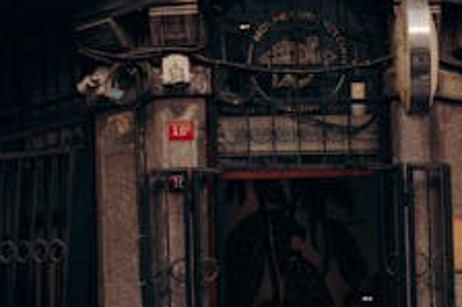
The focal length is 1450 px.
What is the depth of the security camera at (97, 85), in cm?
908.6
